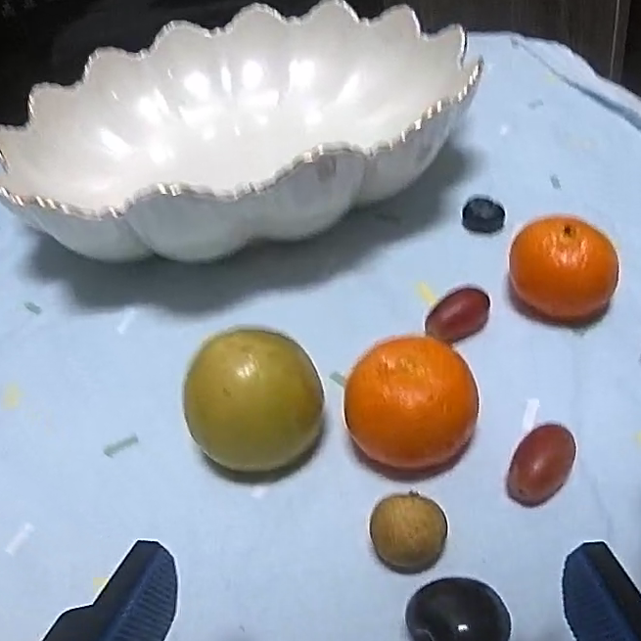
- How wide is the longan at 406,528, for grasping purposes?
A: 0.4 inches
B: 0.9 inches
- B
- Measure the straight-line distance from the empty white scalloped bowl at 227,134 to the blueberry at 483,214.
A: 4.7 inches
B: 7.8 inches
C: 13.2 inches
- B
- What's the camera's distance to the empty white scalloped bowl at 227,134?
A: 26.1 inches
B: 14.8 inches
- B
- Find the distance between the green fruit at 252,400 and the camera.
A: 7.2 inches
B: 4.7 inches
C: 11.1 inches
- A
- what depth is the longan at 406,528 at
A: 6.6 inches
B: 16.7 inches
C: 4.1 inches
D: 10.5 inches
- A
